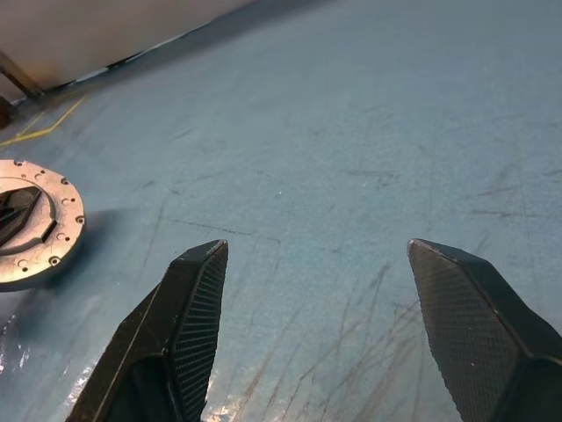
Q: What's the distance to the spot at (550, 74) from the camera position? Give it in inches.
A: It's roughly 7.2 inches from the lens.
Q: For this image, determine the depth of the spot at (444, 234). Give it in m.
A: It's roughly 0.151 metres from the lens.
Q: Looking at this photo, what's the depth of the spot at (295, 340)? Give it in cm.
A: Somewhere near 15.0 centimetres.
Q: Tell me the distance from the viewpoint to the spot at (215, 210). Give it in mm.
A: The camera is 241 millimetres from the spot at (215, 210).
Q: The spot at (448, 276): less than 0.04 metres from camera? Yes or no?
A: no
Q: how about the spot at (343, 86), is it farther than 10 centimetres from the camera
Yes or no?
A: yes
